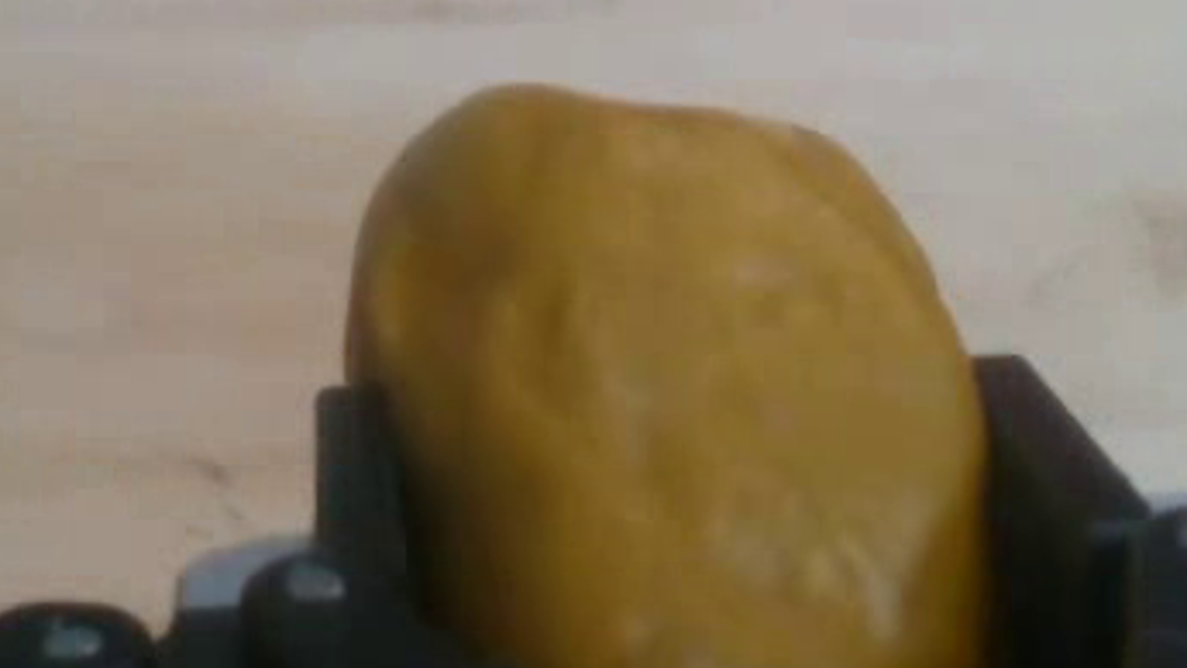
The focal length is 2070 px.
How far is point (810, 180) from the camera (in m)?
0.173
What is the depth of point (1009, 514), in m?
0.154
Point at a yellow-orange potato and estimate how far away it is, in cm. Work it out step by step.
Position in the image: (679, 432)
Edges: (402, 450), (983, 438)
Size in pixels = sqrt((983 - 402)**2 + (450 - 438)**2) = 581 px
True size ~ 4.4 cm
Distance from the camera = focal length * true size / size in pixels = 2070 * 4.4 / 581 = 15.7 cm
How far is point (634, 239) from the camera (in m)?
0.163
